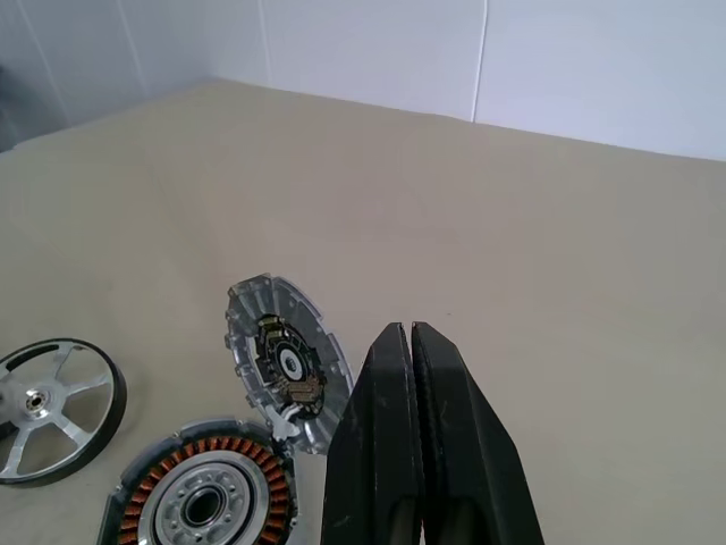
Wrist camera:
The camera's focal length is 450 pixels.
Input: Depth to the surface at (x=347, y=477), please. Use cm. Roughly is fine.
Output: 6
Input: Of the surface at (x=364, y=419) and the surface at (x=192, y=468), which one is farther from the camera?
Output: surface at (x=192, y=468)
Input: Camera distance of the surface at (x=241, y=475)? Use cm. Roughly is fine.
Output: 22
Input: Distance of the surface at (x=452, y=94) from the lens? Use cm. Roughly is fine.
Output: 64
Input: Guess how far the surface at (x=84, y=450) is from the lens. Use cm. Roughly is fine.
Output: 24
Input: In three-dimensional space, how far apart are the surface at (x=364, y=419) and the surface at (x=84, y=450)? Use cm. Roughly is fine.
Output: 24
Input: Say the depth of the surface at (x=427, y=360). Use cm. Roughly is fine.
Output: 8
